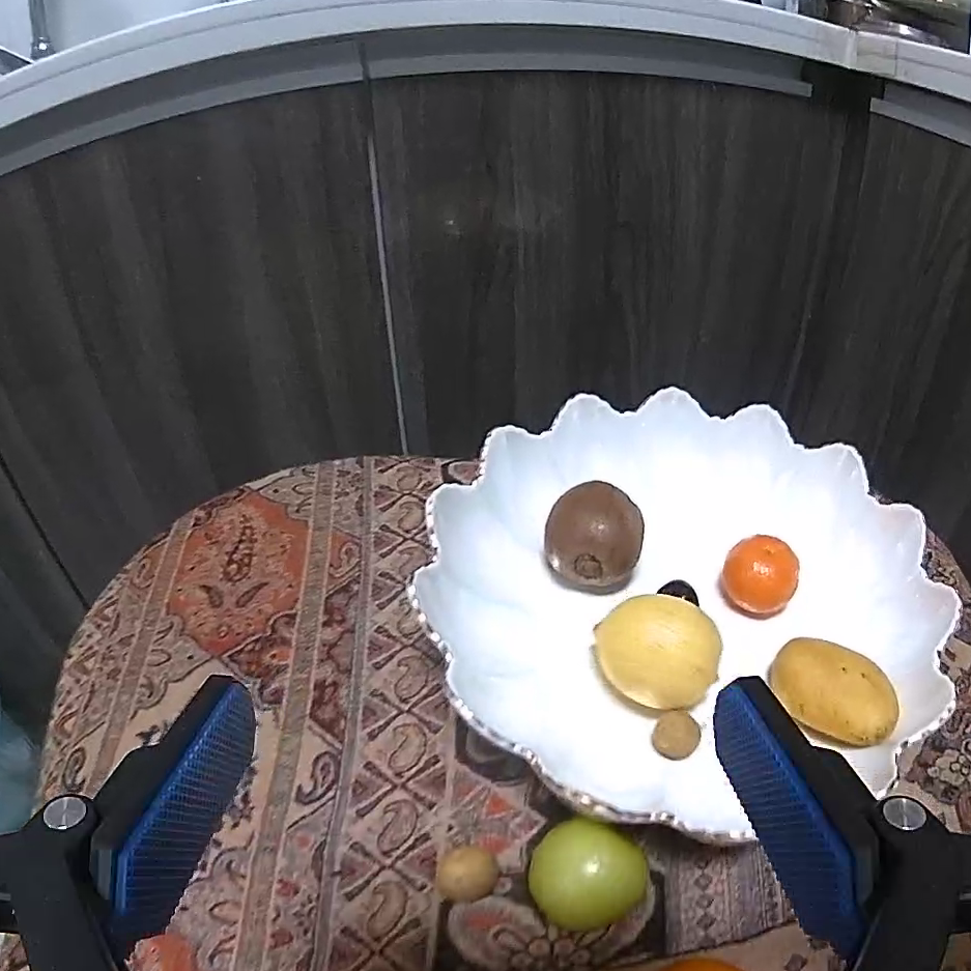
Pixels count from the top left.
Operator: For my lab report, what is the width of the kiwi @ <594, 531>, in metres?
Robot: about 0.054 m
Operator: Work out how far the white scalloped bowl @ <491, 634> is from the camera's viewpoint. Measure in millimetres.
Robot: about 323 mm
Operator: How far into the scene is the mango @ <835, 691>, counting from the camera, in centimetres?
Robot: about 25.8 cm
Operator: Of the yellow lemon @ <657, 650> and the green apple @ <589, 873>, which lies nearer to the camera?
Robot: the green apple
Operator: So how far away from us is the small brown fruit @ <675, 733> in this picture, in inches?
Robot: about 10.8 in
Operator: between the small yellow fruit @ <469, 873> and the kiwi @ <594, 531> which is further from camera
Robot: the kiwi
